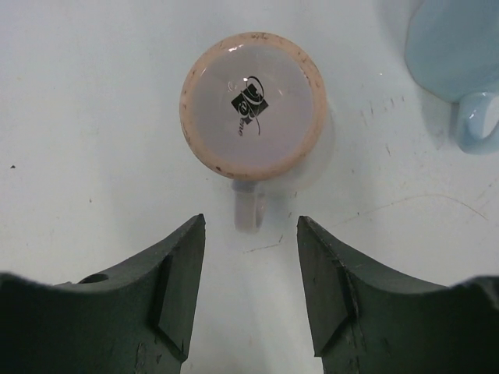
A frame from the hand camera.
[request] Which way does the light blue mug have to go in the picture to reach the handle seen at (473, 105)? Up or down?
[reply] down
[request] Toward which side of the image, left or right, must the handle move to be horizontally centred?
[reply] left
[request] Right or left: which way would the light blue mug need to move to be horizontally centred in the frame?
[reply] left
